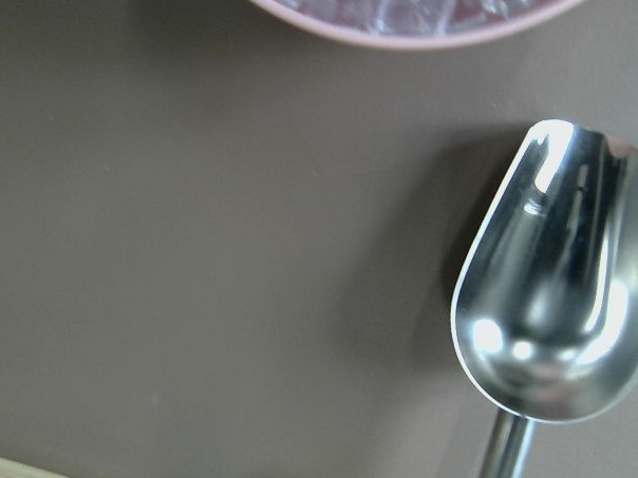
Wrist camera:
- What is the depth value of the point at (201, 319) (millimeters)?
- 286 millimeters
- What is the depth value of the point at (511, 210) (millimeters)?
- 261 millimeters
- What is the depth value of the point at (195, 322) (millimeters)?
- 287 millimeters
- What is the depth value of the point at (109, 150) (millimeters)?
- 272 millimeters
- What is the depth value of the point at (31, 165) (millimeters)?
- 274 millimeters
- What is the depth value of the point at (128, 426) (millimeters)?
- 298 millimeters
